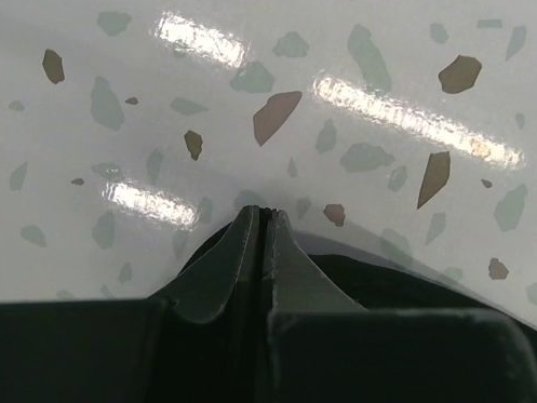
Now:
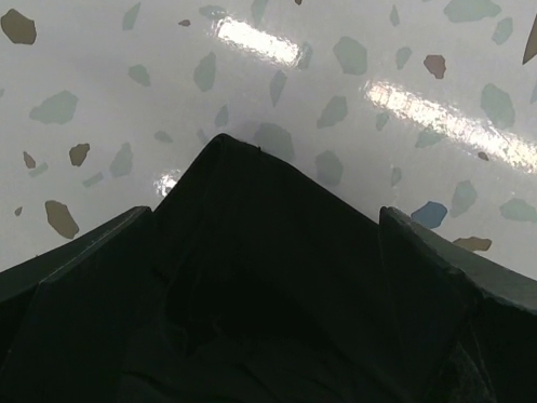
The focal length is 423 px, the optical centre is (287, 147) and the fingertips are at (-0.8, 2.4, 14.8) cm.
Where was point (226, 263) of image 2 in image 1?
out of view
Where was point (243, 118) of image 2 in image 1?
[148, 273]
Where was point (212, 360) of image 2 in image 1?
out of view
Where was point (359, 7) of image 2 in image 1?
[256, 160]
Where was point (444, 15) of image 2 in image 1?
[341, 166]
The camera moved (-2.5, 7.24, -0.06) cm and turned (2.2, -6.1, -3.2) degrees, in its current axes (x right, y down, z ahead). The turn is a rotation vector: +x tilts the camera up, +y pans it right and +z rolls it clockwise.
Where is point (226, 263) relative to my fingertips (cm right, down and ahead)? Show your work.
Match in image 1: out of view, so can't triangulate
Depth by eye ≈ 18.8 cm
Right of the camera = (x - centre x) × depth / focal length = (226 - 287) × 18.8 / 423 = -2.7 cm
Down from the camera = (y - centre y) × depth / focal length = (263 - 147) × 18.8 / 423 = 5.2 cm
From the fingertips = (right, down, depth) - fingertips = (-2.7, 5.2, 18.8) - (-0.8, 2.4, 14.8) = (-1.9, 2.8, 4.0) cm
Between the fingers? no
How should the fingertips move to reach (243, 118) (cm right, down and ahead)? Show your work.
Match in image 1: (148, 273)
Lens distortion: small
With the camera's turn undone = (148, 273) rotated by (-2.2, 6.1, 3.2) degrees = (188, 280)
Parallax in y = 280 - 118 = 162 px
Pixels from centre = 280 - 147 = 133 px
Depth = (focal length × move down - pixels from centre × move ahead) / parallax = (423 × 7.24 - 133 × (-0.06)) / 162 = (3062.52 - (-7.98)) / 162 = 3070.5 / 162 = 19.0 cm
Right of the camera = (x - centre x) × depth / focal length = (243 - 287) × 19.0 / 423 = -2.0 cm
Down from the camera = (y - centre y) × depth / focal length = (118 - 147) × 19.0 / 423 = -1.3 cm
From the fingertips = (right, down, depth) - fingertips = (-2.0, -1.3, 19.0) - (-0.8, 2.4, 14.8) = (-1.2, -3.7, 4.2) cm
Between the fingers? no
